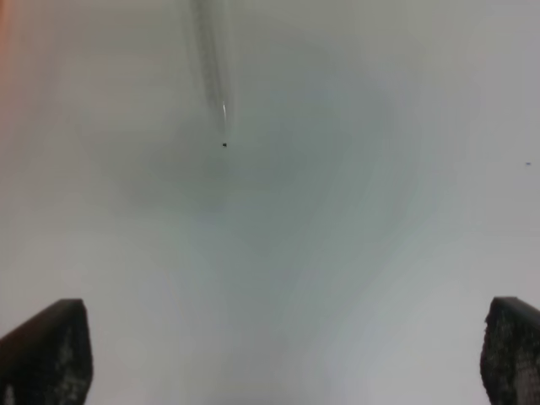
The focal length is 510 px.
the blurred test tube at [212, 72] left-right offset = left 0.042 m
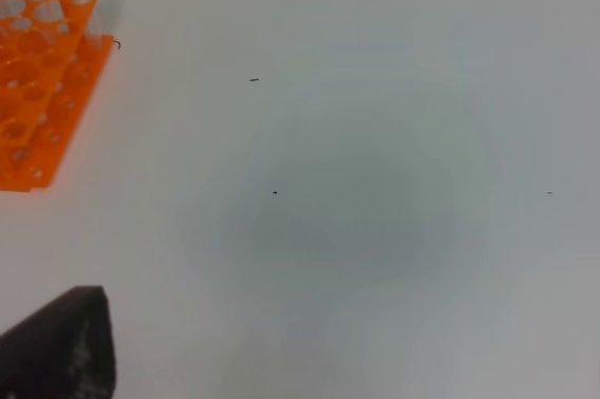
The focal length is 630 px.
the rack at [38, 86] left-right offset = left 0.218 m
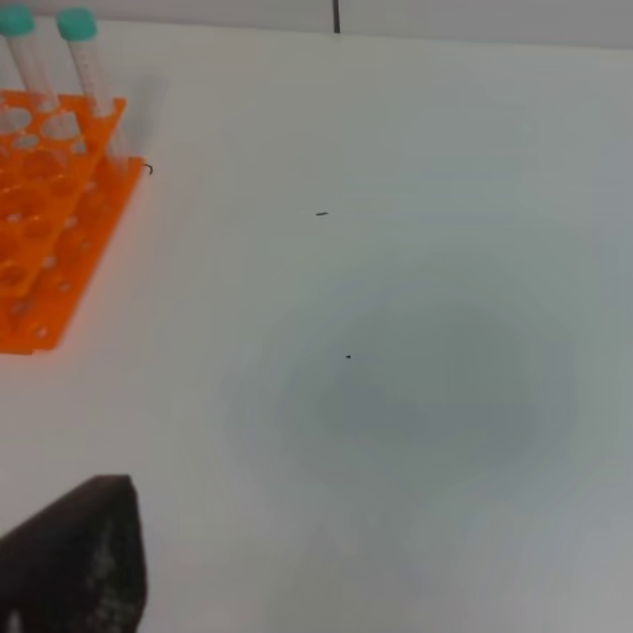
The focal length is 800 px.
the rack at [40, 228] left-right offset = left 0.221 m
